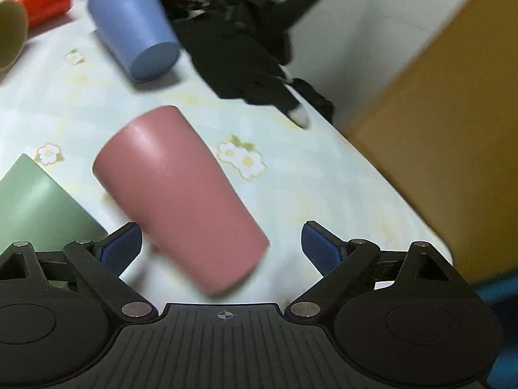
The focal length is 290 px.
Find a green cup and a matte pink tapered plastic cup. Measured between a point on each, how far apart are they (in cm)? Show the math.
Green cup: at (27, 207), depth ≈ 11.2 cm
Matte pink tapered plastic cup: at (159, 171), depth ≈ 14.3 cm
Difference in the image plane ≈ 6.3 cm
Depth difference = 14.3 - 11.2 = 3.1 cm
Total distance = √(difference in the image plane² + depth difference²) = √(6.3² + 3.1²) = 7.0 cm
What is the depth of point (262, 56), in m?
0.308
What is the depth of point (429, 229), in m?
0.292
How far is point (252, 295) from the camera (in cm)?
19.1
